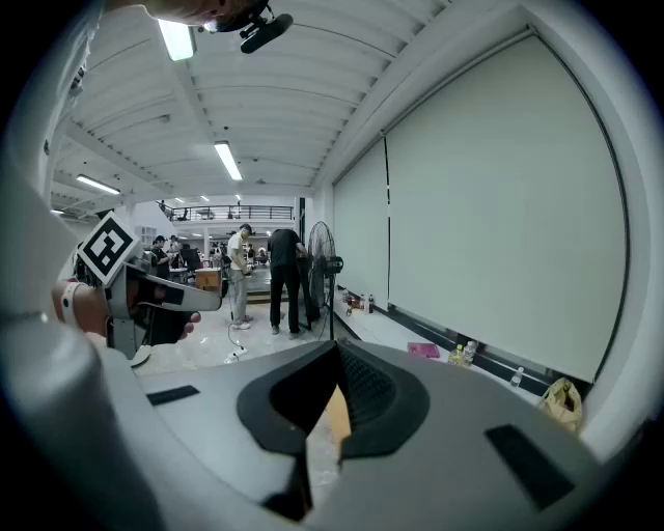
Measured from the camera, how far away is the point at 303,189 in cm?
379.5

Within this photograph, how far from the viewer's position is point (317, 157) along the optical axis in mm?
2571

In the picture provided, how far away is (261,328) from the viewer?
7.291 feet

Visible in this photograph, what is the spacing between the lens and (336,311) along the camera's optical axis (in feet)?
8.367

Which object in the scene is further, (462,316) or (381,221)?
(381,221)

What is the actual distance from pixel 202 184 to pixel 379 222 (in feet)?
13.526

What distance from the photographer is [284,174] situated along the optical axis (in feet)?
10.349

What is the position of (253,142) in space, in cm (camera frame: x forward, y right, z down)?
(194.5, -127.9, -193.0)

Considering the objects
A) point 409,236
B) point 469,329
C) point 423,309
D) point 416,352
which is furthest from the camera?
point 409,236

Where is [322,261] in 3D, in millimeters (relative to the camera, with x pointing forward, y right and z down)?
(1394, -114, -29)

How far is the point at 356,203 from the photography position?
2226mm

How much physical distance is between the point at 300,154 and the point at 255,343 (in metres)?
3.096

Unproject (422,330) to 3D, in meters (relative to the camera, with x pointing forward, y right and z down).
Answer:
(1.316, 0.829, 0.617)

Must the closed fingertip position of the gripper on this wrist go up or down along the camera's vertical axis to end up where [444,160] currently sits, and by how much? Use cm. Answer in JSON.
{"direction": "up", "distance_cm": 83.7}

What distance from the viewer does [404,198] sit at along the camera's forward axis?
4.437 ft

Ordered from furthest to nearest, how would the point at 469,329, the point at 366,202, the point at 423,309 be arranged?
the point at 366,202 > the point at 423,309 > the point at 469,329

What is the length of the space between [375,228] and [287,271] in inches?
49.21

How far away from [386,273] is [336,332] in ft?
3.879

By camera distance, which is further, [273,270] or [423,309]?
[273,270]

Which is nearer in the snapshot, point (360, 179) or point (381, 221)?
point (381, 221)

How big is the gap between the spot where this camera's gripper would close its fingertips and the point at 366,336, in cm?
173.5

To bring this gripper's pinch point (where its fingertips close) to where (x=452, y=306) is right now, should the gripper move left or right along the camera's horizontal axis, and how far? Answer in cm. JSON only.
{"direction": "right", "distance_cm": 83.3}

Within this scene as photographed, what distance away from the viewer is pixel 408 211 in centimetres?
132.3

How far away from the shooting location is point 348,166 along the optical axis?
2.366 m

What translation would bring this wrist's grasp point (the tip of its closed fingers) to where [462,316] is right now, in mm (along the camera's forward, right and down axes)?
(758, 863, 296)

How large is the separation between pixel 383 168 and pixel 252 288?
3697 millimetres

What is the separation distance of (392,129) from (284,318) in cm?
314.8
